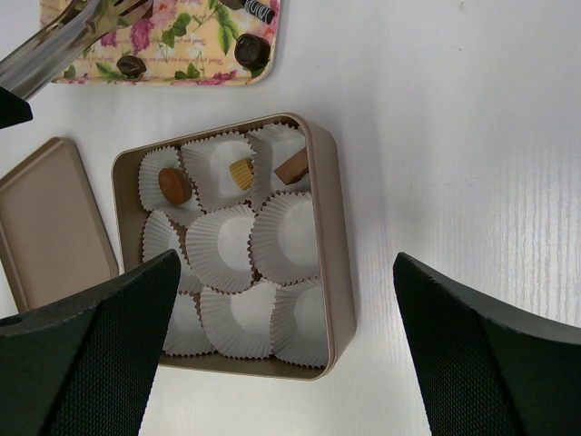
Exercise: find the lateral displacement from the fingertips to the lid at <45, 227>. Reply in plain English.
The lateral offset of the lid at <45, 227> from the gripper fingertips is 303 millimetres left.
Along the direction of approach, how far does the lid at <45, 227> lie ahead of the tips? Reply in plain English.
Along the gripper's pointing direction, the lid at <45, 227> lies ahead of the fingertips by 187 millimetres.
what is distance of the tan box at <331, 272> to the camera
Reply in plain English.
The tan box at <331, 272> sits 245 millimetres from the camera.
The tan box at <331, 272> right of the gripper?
Yep
